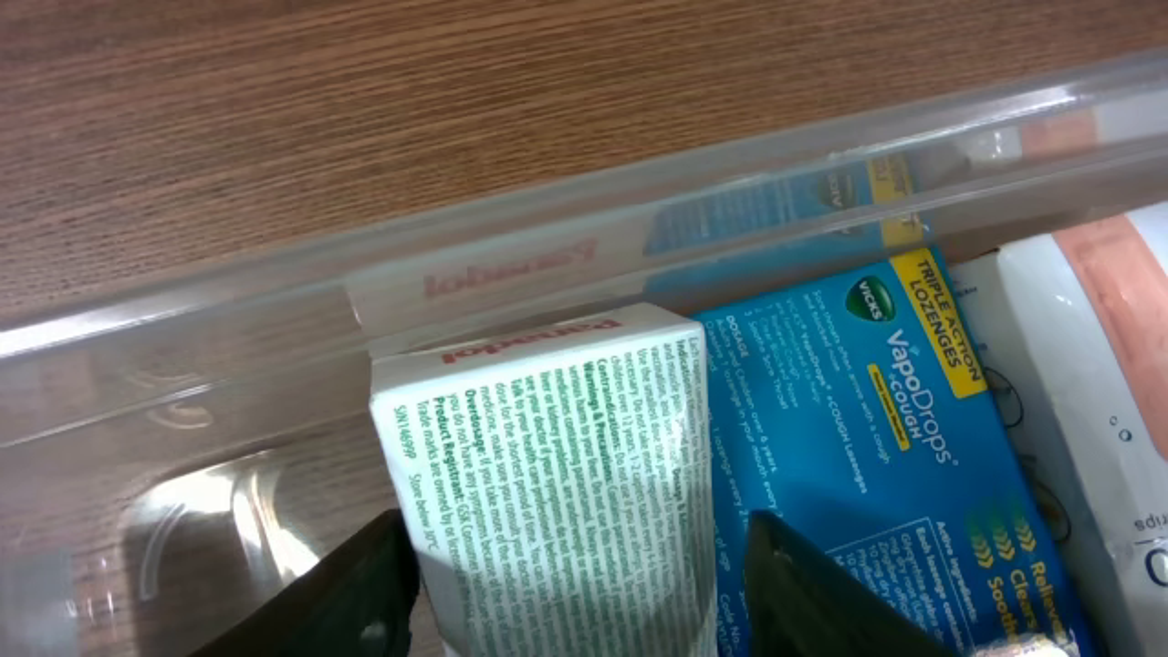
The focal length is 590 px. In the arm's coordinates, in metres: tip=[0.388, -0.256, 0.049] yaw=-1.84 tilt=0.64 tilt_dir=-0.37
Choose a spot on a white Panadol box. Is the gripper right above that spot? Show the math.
White Panadol box: pixel (544, 429)
Spot straight below the gripper: (580, 538)
Gap right in the picture ≈ -0.006 m
Gap up in the picture ≈ 0.017 m
Picture right, in the arm's axes = (cos(yaw), sin(yaw)) = (cos(-1.84), sin(-1.84)) = (-0.266, -0.964)
Picture up, in the arm's axes = (-sin(yaw), cos(yaw)) = (0.964, -0.266)
Move = gap right × picture right + gap up × picture up = -0.006 × (-0.266, -0.964) + 0.017 × (0.964, -0.266) = (0.018, 0.001) m
Goal = tip + move = (0.388, -0.256) + (0.018, 0.001) = (0.406, -0.255) m
Distance to move = √(0.018² + 0.001²) = 0.018 m
Lined up (within 0.02 m)? 0.018 < 0.02, so yes
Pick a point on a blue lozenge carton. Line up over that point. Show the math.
Blue lozenge carton: pixel (858, 435)
Spot straight below the gripper: (580, 538)
Gap right in the picture ≈ 0.060 m
Gap up in the picture ≈ 0.016 m
Picture right, in the arm's axes = (cos(yaw), sin(yaw)) = (cos(-1.84), sin(-1.84)) = (-0.266, -0.964)
Picture up, in the arm's axes = (-sin(yaw), cos(yaw)) = (0.964, -0.266)
Move = gap right × picture right + gap up × picture up = 0.060 × (-0.266, -0.964) + 0.016 × (0.964, -0.266) = (-0.001, -0.062) m
Goal = tip + move = (0.388, -0.256) + (-0.001, -0.062) = (0.387, -0.318) m
Distance to move = √((-0.001)² + (-0.062)²) = 0.062 m
Lined up already (within 0.02 m)? 0.062 ≥ 0.02, so no
